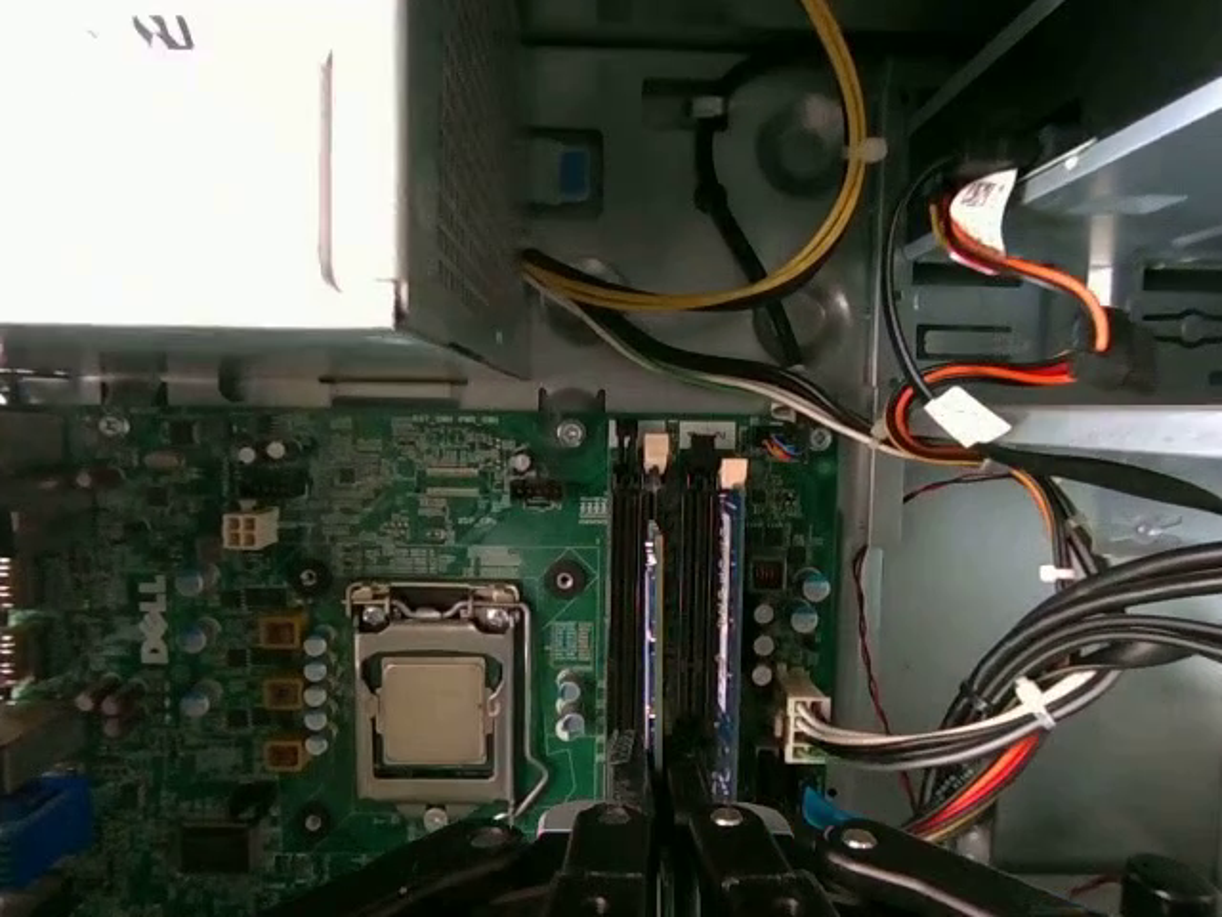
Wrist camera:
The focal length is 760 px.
Q: Please work out how wide the processor located at x=436, y=713 is.
A: It measures about 32 millimetres.
Q: If you measured from the camera, would the processor located at x=436, y=713 or the power supply located at x=212, y=172 be closer?
A: That would be the power supply.
Q: From the processor located at x=436, y=713, how far is the power supply located at x=212, y=172?
A: Somewhere around 176 millimetres.
